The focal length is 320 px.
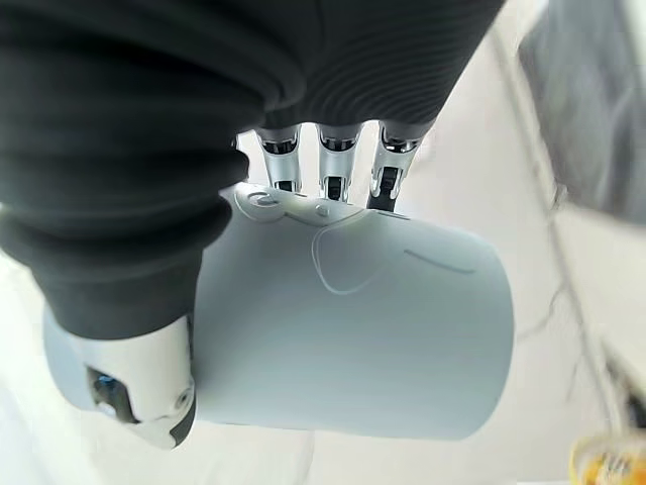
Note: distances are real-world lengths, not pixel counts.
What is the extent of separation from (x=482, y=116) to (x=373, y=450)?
0.770 m

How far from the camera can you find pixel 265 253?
99mm

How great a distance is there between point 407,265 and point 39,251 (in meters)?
0.103

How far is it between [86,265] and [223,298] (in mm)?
45

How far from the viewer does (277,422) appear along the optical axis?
0.367 feet

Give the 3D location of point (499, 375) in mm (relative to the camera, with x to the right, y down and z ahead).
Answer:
(72, 43, 119)

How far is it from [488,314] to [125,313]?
4.67 inches

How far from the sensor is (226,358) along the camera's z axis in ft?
0.327

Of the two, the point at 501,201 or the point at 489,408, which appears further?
the point at 501,201

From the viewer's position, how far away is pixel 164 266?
0.210ft

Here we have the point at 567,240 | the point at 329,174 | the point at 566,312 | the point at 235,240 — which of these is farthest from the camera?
the point at 566,312

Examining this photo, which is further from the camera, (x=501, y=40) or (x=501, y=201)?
(x=501, y=201)

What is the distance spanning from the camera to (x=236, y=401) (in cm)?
10.2

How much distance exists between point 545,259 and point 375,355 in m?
0.685

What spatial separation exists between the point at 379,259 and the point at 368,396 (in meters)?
0.047

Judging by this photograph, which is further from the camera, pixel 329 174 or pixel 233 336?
pixel 329 174

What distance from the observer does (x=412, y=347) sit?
108mm

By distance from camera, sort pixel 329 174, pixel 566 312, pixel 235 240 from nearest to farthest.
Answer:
pixel 235 240, pixel 329 174, pixel 566 312

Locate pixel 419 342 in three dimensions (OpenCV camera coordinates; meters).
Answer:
(0.039, 0.028, 0.109)

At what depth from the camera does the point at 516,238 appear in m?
0.638

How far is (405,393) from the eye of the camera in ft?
0.360

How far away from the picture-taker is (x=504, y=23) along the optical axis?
0.455 meters

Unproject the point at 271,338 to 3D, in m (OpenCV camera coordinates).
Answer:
(-0.012, 0.026, 0.103)
